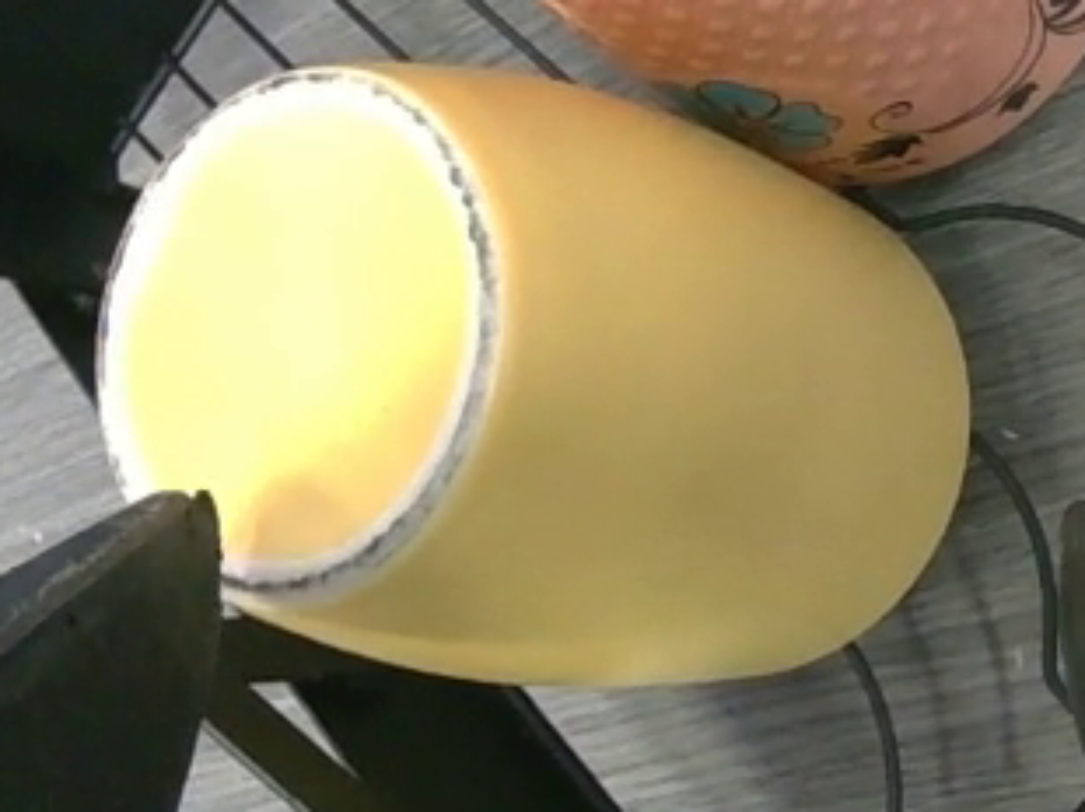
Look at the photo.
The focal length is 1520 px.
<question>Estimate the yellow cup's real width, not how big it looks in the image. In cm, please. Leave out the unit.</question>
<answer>6.8</answer>
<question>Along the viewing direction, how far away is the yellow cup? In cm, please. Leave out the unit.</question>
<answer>14.9</answer>
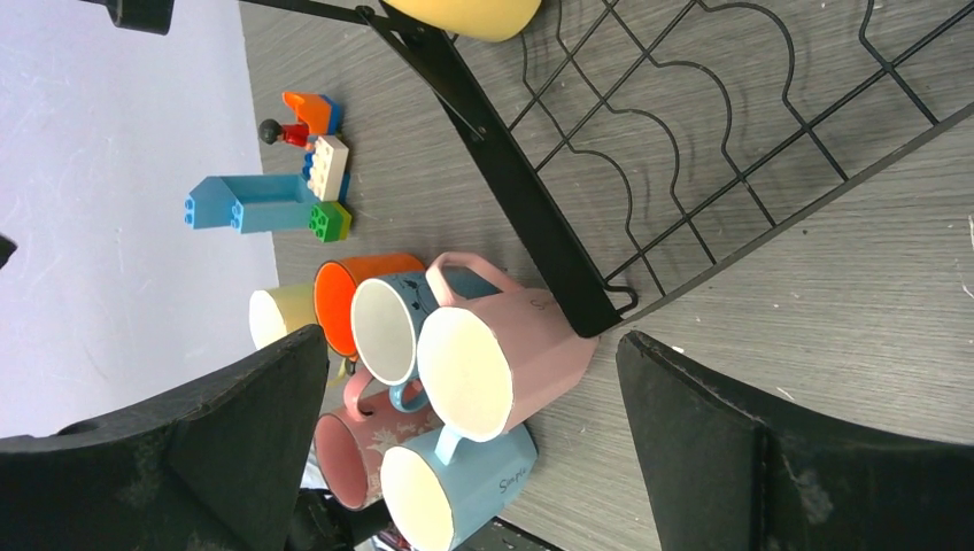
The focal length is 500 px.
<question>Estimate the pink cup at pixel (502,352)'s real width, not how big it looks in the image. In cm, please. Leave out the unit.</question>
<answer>9.8</answer>
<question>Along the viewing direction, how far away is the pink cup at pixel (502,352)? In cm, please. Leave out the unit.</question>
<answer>27.5</answer>
